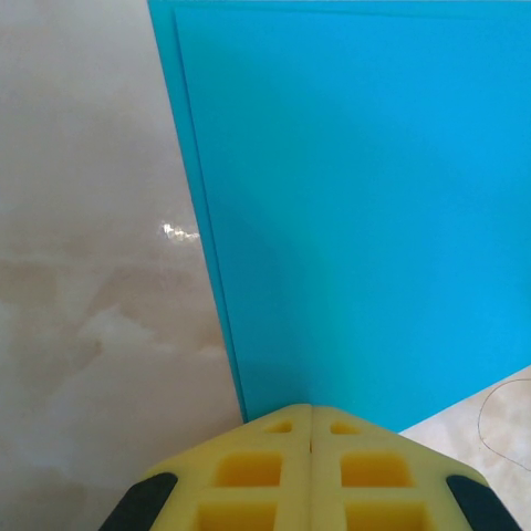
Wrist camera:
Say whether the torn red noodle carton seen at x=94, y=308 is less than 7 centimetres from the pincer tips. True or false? Not in frame.
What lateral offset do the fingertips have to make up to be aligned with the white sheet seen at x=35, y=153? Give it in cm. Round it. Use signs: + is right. Not visible.
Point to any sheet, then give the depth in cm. x=404, y=199, 10 centimetres
